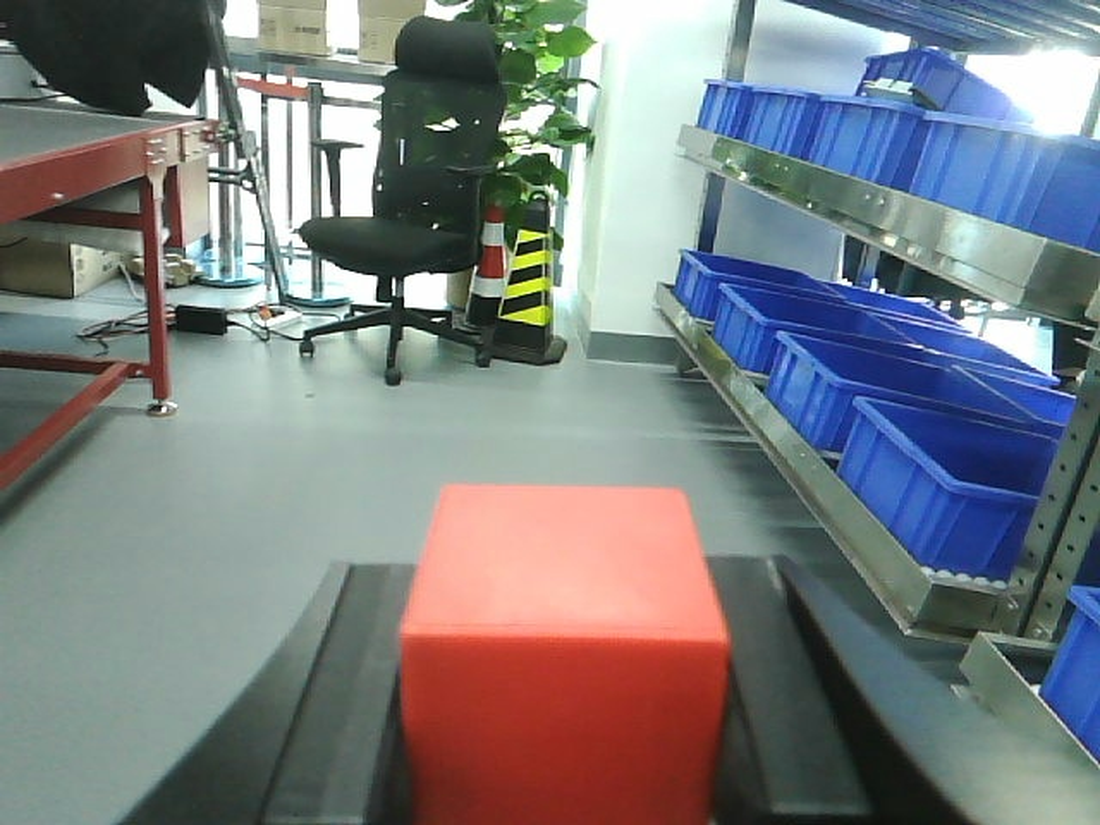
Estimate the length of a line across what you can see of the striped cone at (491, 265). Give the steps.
True span ≈ 50.2 cm
Edge pixels: (480, 325), (503, 210)
Span in pixels = √((503 - 480)² + (325 - 210)²) = 117 px
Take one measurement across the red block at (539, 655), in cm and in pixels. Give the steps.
True span ≈ 3.8 cm
Edge pixels: (403, 655), (727, 655)
Span in pixels = 727 - 403 = 324 px
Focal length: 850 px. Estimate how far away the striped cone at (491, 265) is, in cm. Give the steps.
Distance from the camera = focal length × true span / span in pixels = 850 × 50.2 / 117 = 364.7 cm
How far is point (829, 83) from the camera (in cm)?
311.8
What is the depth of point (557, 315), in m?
4.00
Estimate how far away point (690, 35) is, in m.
3.09
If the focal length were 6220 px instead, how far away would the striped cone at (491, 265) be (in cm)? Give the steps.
Distance from the camera = focal length × true span / span in pixels = 6220 × 50.2 / 117 = 2668.8 cm
